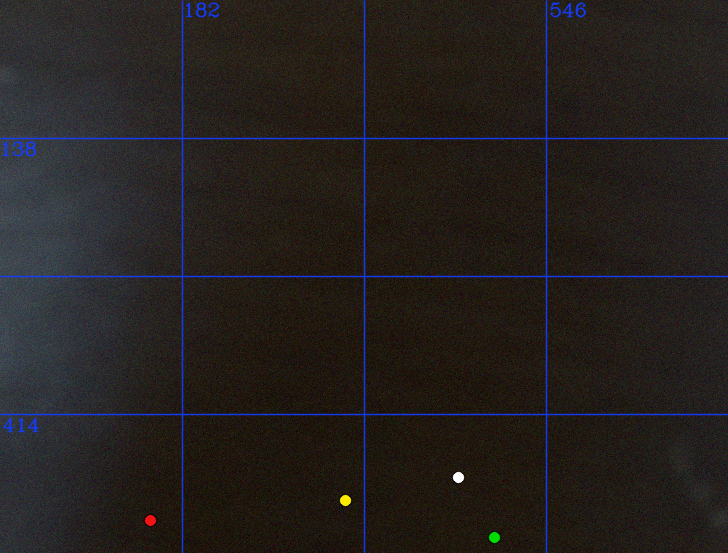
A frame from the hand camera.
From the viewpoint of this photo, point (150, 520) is 63 millimeters away.
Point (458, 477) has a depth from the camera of 61 millimeters.
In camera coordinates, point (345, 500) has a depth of 62 millimeters.
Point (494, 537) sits 64 millimeters from the camera.
